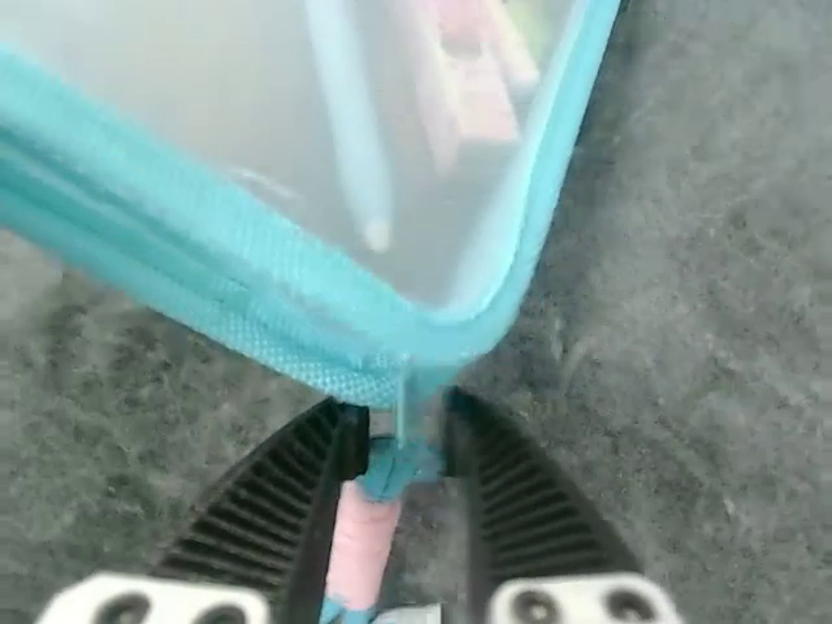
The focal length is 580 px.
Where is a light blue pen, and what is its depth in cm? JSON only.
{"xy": [330, 18], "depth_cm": 17.7}
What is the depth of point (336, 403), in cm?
12.0
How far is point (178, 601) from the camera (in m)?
0.073
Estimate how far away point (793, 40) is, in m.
0.206
